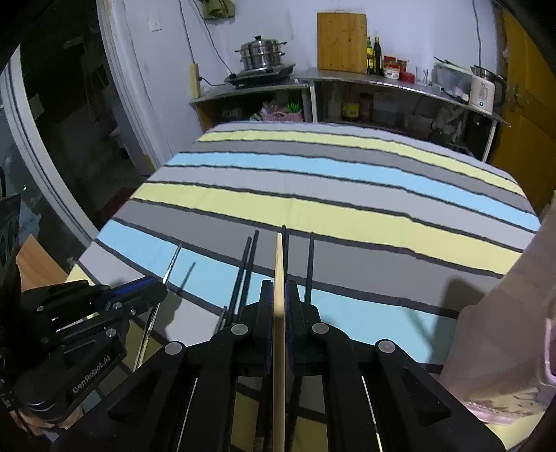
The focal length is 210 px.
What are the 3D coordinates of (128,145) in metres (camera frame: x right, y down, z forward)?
(-1.416, -0.830, 1.557)

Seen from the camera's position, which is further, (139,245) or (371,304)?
(139,245)

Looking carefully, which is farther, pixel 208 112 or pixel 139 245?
pixel 208 112

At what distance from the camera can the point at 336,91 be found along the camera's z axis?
105.5 centimetres

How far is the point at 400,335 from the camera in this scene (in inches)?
5.22

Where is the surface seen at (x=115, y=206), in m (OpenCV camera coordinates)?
(-1.560, -0.257, 1.641)

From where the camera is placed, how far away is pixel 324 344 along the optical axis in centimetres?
7.1

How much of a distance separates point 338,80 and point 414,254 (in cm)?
95.9

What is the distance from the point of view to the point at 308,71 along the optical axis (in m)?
0.99

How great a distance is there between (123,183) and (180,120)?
144.3cm

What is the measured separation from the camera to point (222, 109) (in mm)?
1226

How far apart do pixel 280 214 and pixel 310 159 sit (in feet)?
0.41

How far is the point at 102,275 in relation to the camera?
0.710ft

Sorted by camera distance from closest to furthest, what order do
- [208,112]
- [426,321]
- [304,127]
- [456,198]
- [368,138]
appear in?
1. [426,321]
2. [456,198]
3. [368,138]
4. [304,127]
5. [208,112]

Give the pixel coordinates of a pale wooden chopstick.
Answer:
(279, 257)

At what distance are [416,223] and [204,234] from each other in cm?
24.1

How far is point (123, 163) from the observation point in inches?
91.04

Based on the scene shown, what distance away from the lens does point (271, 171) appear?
301 mm
